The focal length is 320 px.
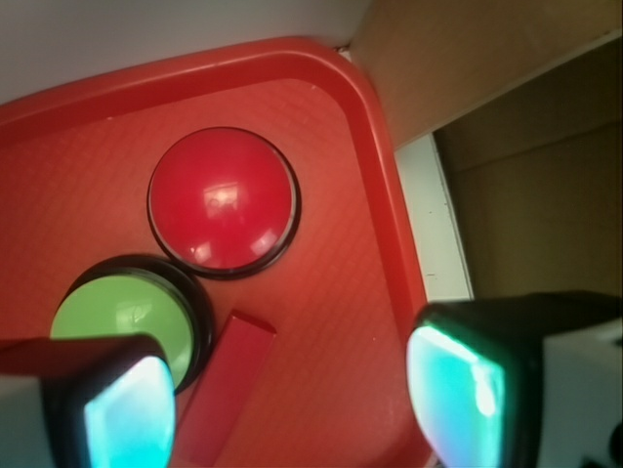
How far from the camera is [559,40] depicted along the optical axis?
0.296 ft

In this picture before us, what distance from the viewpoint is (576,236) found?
6.56 inches

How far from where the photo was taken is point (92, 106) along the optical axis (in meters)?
0.177

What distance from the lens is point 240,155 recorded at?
17.6 cm

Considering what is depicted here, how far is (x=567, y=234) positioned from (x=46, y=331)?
0.310m

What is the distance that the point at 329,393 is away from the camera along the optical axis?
20.5 cm

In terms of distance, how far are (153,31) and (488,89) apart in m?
0.160

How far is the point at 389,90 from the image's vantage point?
18.0cm

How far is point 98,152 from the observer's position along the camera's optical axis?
7.32 inches

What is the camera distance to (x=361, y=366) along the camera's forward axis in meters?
0.209

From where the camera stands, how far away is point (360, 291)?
0.687 ft

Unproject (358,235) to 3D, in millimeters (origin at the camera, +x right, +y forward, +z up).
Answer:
(30, 208, -1)

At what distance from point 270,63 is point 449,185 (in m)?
0.145

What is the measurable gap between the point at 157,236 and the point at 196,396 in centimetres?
9.2

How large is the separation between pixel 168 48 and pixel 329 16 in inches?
3.61

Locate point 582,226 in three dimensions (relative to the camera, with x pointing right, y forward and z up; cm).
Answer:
(14.1, 16.2, 0.4)

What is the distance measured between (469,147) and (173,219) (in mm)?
193

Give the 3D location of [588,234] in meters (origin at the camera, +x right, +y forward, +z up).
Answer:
(0.143, 0.160, 0.000)
